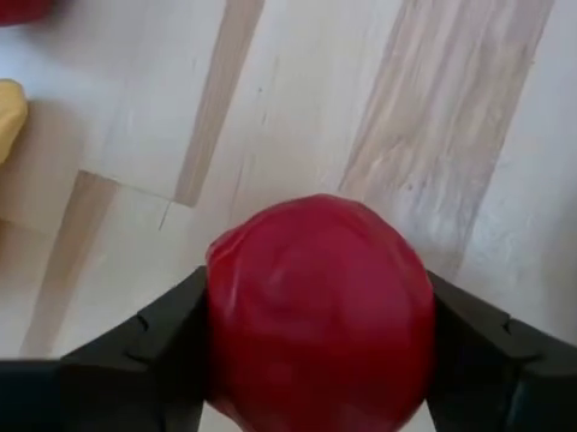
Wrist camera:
How far into the scene is the surface at <278, 124>, counting from the camera? Reply in plain English.
About 13.0cm.
Which is nearer in depth, the surface at <30, 349> or the surface at <328, 208>? Reply in plain English.
The surface at <328, 208>.
depth from camera for the surface at <95, 298>
Reply in plain English.
Roughly 13.2cm.
what depth is the surface at <517, 304> at
Reply in plain English.
12.8cm.
Work out how far the surface at <95, 298> is from the surface at <360, 145>. Reply in plain English.
Around 10.4cm, point to point.
Looking at this photo, what's the depth of the surface at <559, 256>? Reply in plain English.
Maybe 12.8cm.
